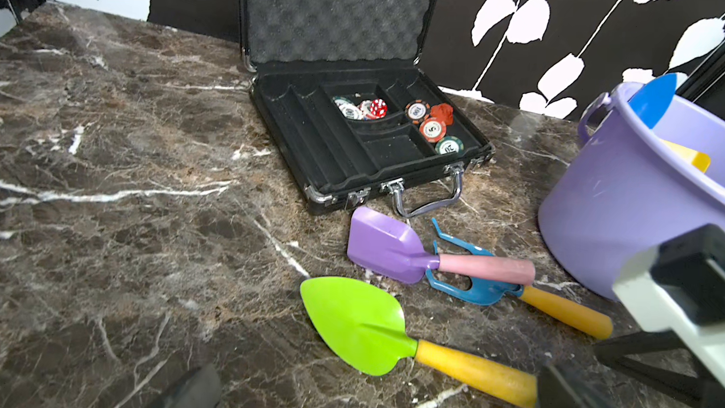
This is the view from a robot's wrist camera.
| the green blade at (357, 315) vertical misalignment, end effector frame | 5.1 inches down |
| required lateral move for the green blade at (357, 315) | left |
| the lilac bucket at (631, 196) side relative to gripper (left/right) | right |
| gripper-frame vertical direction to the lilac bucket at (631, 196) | down |
